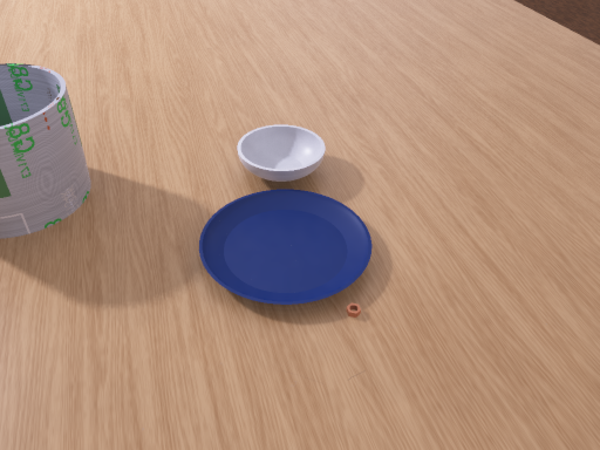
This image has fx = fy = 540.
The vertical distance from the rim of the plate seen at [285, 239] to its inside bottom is 1 cm.
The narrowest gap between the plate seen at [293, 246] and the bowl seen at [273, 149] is 1 cm.
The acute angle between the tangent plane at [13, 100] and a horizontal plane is 90°.
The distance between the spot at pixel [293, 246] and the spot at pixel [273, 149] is 15 cm.
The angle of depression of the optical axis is 40°.
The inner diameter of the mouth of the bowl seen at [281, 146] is 8 cm.
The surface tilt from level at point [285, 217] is 0°.
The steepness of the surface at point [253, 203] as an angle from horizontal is 28°.
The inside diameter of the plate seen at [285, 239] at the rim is 14 cm.
